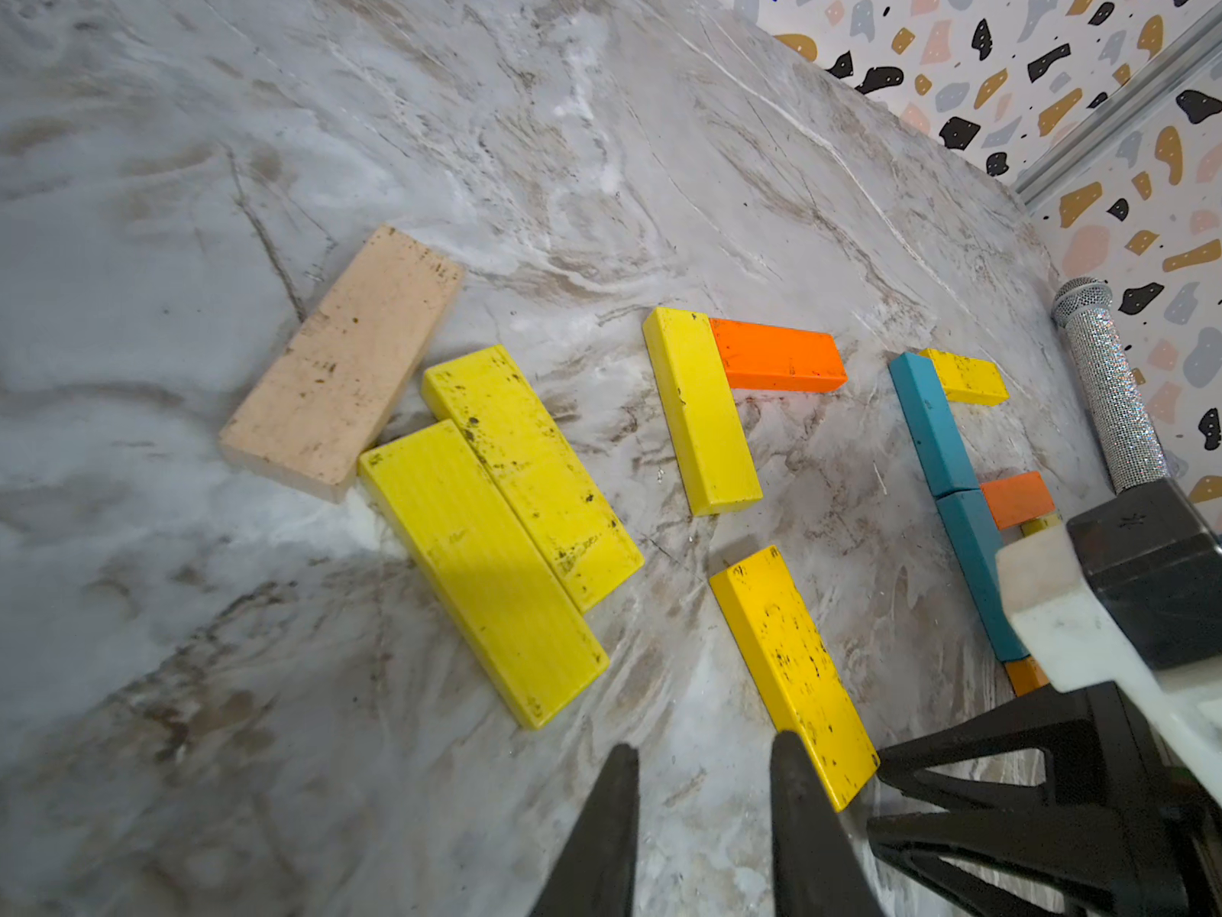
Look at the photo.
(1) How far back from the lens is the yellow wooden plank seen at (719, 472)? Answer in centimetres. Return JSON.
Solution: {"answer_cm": 21.0}
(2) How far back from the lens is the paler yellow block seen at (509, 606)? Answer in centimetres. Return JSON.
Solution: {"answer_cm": 15.4}
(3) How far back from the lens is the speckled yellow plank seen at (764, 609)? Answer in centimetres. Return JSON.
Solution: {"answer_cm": 19.8}
